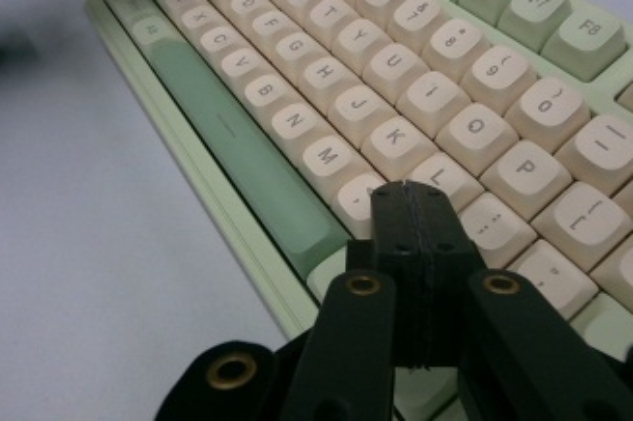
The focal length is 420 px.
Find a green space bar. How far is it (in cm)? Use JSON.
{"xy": [303, 228], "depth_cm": 11.8}
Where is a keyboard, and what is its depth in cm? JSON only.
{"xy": [332, 76], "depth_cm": 14.3}
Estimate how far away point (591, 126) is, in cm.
11.1
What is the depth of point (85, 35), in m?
0.231
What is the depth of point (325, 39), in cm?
15.7
